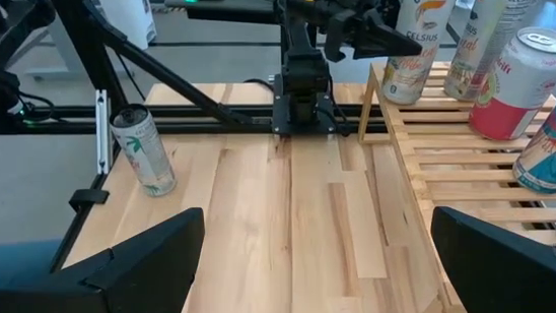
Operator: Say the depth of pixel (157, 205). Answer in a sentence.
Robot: I'd estimate 55.6cm.
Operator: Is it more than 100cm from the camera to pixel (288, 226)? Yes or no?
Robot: No
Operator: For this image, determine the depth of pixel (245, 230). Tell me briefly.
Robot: Around 51.7cm.
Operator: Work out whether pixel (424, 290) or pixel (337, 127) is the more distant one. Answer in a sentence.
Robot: Pixel (337, 127), it's more distant.
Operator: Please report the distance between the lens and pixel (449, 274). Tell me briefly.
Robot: Estimated at 9.5cm.
